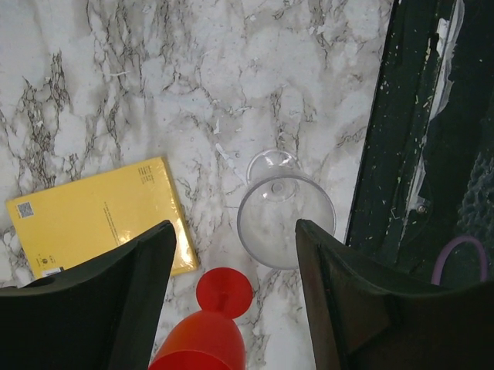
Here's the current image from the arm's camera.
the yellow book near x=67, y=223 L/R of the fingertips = left
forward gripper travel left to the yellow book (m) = 0.13
